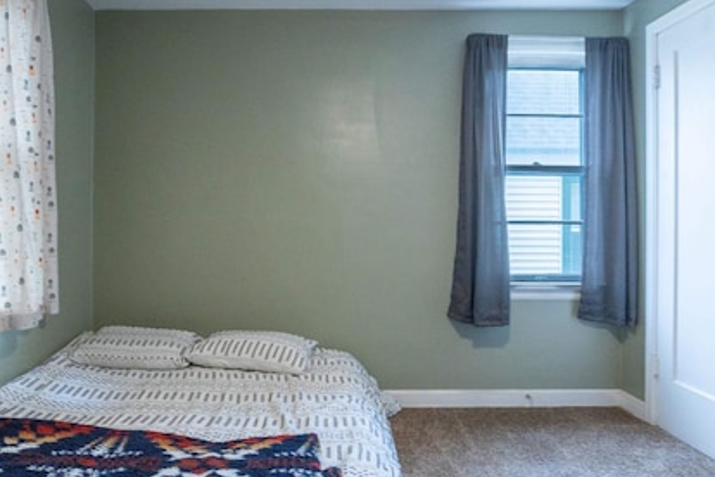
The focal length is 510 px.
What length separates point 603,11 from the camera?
3.29 m

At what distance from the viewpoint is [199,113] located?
3073 millimetres

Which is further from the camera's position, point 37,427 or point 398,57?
point 398,57

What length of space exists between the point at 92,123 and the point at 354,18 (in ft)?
5.77

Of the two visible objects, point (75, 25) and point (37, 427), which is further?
point (75, 25)

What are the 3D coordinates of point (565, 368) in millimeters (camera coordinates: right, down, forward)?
(1282, 810, 3301)

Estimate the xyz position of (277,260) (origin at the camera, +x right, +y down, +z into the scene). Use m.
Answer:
(-0.51, 0.13, 3.13)

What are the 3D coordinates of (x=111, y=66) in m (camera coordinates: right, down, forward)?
(-1.54, -1.08, 3.03)

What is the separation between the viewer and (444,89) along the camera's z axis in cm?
319

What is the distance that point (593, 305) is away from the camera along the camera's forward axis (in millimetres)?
3216

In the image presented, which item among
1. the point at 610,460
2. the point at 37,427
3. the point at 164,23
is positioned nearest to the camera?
the point at 37,427

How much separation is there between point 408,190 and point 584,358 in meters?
1.52

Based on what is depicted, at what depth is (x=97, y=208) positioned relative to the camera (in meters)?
3.04

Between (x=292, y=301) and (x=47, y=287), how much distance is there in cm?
136

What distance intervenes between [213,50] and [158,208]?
1.04m

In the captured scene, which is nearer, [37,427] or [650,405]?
[37,427]

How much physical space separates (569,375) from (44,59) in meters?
3.43

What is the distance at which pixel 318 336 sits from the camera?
10.4 feet

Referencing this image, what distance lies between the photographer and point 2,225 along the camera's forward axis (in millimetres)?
1979

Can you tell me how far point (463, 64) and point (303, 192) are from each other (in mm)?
1266

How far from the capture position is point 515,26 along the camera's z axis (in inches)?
127

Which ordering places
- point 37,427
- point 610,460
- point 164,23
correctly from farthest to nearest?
point 164,23
point 610,460
point 37,427

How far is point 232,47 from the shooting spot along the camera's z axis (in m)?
3.08
